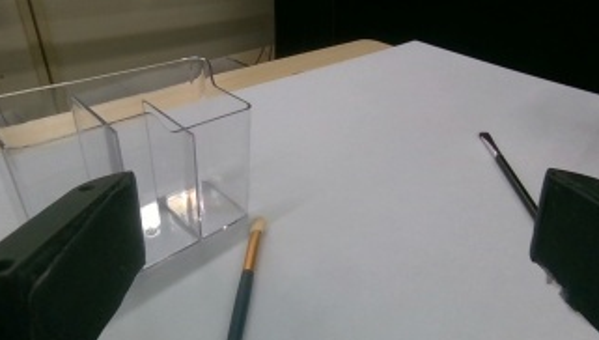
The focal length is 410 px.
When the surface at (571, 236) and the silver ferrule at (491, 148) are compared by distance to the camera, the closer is the surface at (571, 236).
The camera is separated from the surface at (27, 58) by 1254 millimeters.
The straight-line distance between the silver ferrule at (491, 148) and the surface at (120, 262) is 392 millimeters.
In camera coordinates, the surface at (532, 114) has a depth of 480 millimeters.
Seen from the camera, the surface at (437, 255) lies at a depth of 275 millimeters.
